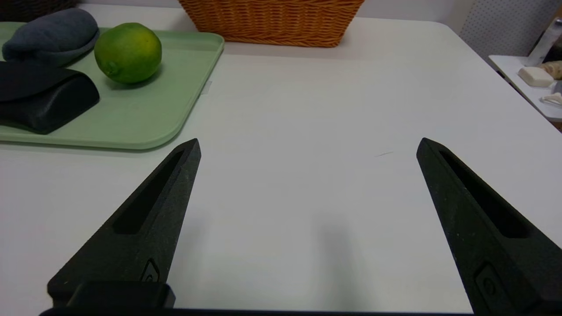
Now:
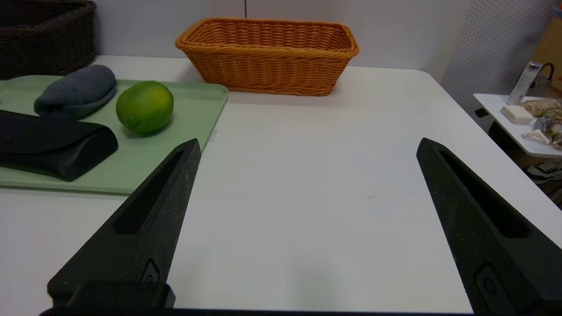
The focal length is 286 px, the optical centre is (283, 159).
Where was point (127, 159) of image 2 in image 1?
[110, 112]
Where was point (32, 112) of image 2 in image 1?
[2, 59]
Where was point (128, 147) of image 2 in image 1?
[112, 100]
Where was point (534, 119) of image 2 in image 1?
[553, 82]
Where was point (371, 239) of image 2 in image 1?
[384, 200]
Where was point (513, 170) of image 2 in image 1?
[543, 128]
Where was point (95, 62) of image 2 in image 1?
[75, 8]
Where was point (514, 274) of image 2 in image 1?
on the gripper
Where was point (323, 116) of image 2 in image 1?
[330, 68]
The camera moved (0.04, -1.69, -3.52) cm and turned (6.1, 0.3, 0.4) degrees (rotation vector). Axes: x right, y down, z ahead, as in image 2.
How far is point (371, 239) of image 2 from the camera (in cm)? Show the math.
In image 1: (384, 200)
Lens distortion: small
Without the rotation = (384, 200) rotated by (-6.1, -0.3, -0.4) degrees = (385, 231)
Shift in x = 385 - 371 = 14 px
Pixels from centre = 385 - 283 = 102 px
Depth = (focal length * move right - pixels from centre * move ahead) / shift = (286 * 0.04 - 102 * (-3.52)) / 14 = (11.44 - (-359.04)) / 14 = 370.48 / 14 = 26.5 cm
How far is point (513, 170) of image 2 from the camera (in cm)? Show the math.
In image 1: (543, 128)
Lens distortion: small
Without the rotation = (543, 128) rotated by (-6.1, -0.3, -0.4) degrees = (539, 157)
Shift in x = 539 - 513 = 26 px
Pixels from centre = 539 - 283 = 256 px
Depth = (focal length * move right - pixels from centre * move ahead) / shift = (286 * 0.04 - 256 * (-3.52)) / 26 = (11.44 - (-901.12)) / 26 = 912.56 / 26 = 35.1 cm
